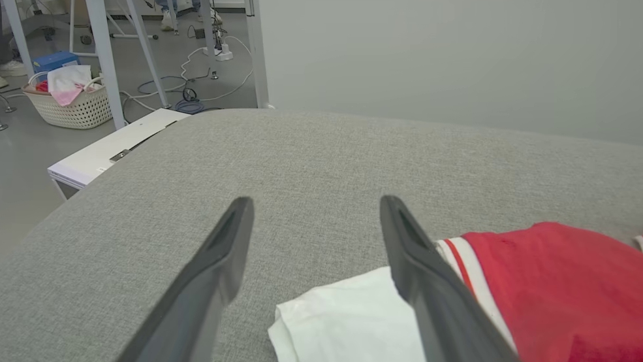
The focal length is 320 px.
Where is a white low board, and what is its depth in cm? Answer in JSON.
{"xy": [107, 151], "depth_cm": 73.1}
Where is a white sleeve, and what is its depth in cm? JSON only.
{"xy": [343, 347], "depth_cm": 16.7}
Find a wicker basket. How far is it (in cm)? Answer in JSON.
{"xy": [79, 114], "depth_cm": 114.4}
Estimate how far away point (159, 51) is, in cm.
204.0
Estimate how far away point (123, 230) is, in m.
0.254
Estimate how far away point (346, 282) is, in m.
0.193
